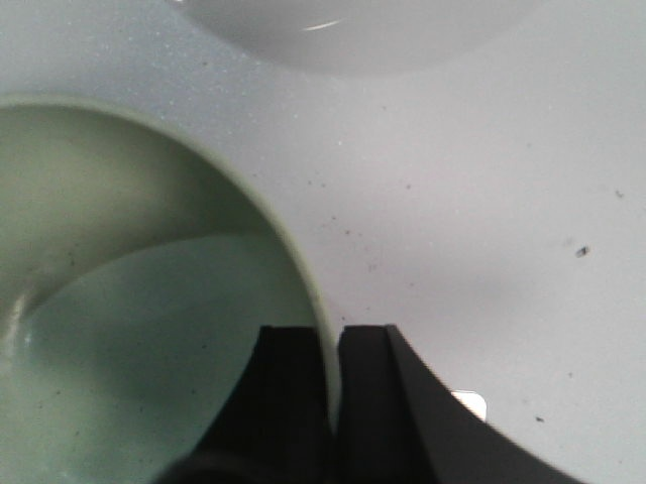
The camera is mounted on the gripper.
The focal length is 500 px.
**Question:** What's the camera depth reading for point 380,424? Reply in plain English.
**Answer:** I'd say 0.083 metres.

**Question:** Does point 349,185 sit beyond the 0.3 metres mark from the camera?
**Answer:** No.

**Question:** what depth is point 623,180 at
Reply in plain English.
**Answer:** Estimated at 0.166 metres.

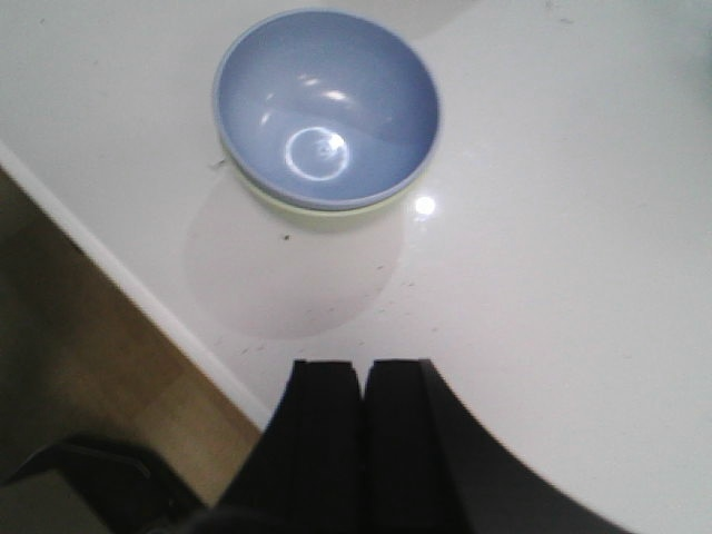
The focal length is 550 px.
**Question:** What's the camera depth reading for point 491,274? Reply in plain English.
**Answer:** I'd say 0.361 metres.

**Question:** Does point 131,369 sit beyond the 1.5 metres mark from the camera?
**Answer:** No.

**Question:** what depth is point 441,338 at
Reply in plain English.
**Answer:** Estimated at 0.339 metres.

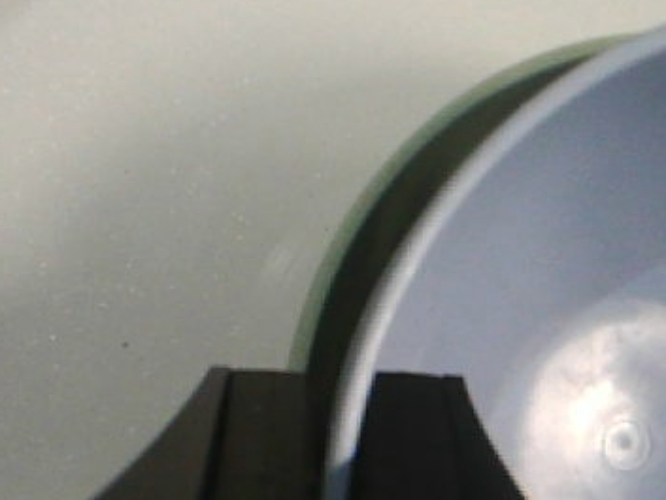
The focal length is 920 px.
**Question:** What's the camera depth reading for point 89,421? Reply in plain English.
**Answer:** I'd say 0.189 metres.

**Question:** Does point 355,253 sit beyond the 0.11 metres mark from the camera?
**Answer:** Yes.

**Question:** what depth is point 85,12 at
Reply in plain English.
**Answer:** Estimated at 0.197 metres.

